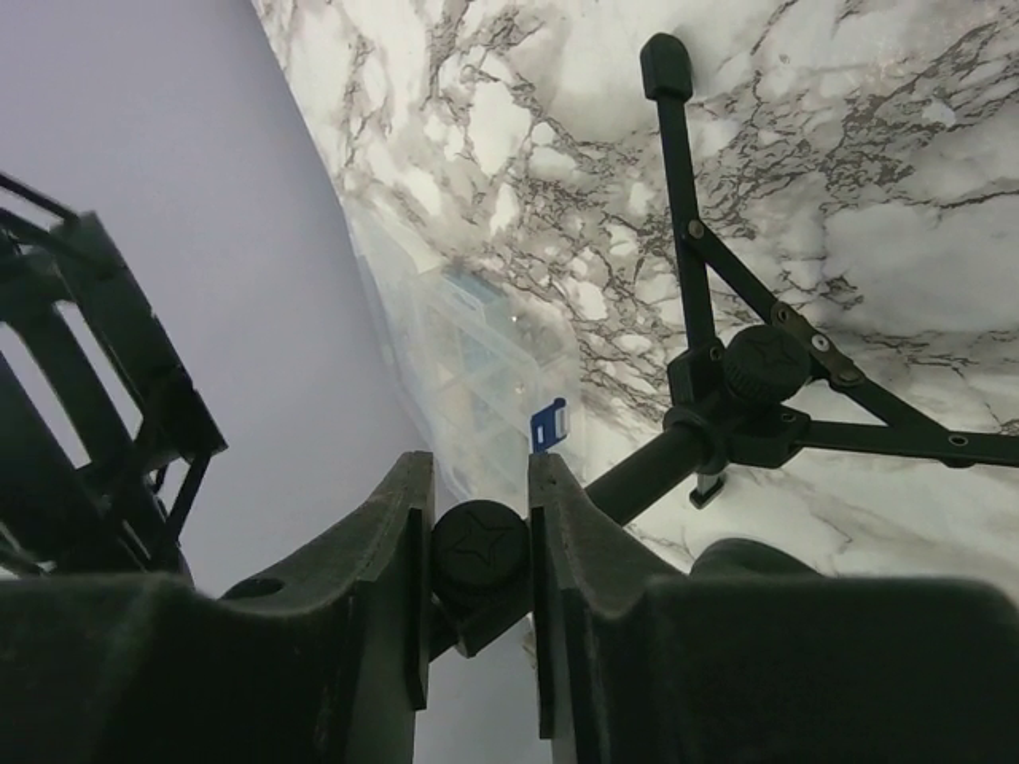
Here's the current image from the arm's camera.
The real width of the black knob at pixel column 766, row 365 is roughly 2.3 cm.
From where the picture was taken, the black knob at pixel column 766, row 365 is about 17.1 cm away.
